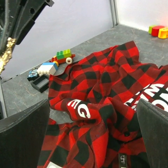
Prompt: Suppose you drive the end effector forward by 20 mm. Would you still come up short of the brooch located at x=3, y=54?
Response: yes

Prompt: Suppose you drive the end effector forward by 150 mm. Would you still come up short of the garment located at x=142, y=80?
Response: yes

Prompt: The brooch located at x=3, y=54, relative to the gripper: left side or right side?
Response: Left, I think.

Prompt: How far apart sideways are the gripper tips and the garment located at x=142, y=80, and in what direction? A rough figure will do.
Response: 14 cm to the right, roughly.

